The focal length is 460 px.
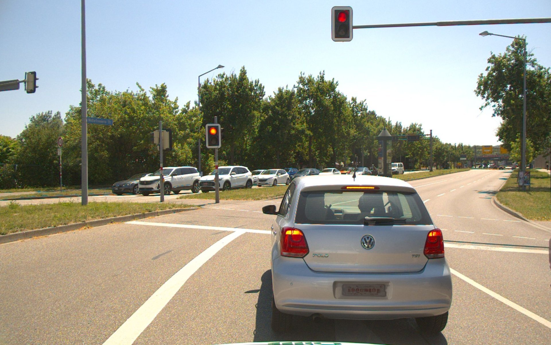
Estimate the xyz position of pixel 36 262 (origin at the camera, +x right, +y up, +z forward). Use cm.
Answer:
(-398, -144, 757)

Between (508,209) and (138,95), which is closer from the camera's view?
(508,209)

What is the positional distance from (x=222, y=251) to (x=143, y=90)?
30360 millimetres

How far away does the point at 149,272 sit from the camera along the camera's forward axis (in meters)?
6.81

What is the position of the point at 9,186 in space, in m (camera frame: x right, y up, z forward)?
(-19.79, -1.19, 33.92)

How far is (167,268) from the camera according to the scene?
708cm

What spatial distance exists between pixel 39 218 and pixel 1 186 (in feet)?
85.5

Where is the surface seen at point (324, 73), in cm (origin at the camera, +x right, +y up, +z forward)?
(595, 1233, 6244)

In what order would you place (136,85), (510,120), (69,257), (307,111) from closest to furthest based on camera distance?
1. (69,257)
2. (510,120)
3. (136,85)
4. (307,111)

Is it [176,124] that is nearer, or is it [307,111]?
[176,124]

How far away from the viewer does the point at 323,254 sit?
3.94 meters

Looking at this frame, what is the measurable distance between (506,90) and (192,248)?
30812 millimetres

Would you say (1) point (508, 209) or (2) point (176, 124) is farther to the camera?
(2) point (176, 124)

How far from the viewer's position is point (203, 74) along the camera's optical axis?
41.8 meters

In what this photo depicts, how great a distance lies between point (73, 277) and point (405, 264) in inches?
190

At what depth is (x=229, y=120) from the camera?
4515cm

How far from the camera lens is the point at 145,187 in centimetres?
2712

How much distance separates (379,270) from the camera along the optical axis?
3.93 m

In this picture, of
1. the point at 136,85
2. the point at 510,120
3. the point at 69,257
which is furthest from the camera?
the point at 136,85

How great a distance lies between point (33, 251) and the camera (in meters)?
8.51

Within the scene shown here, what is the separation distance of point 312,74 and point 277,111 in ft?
40.1

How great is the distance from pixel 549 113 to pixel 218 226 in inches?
1207

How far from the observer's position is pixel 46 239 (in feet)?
32.4
